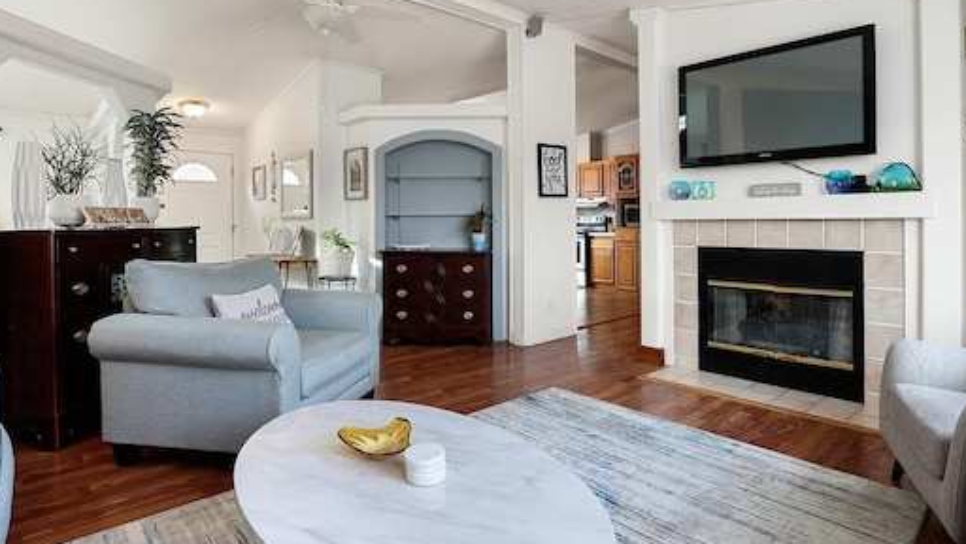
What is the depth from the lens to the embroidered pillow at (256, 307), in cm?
262.9
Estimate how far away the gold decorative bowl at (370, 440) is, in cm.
147.3
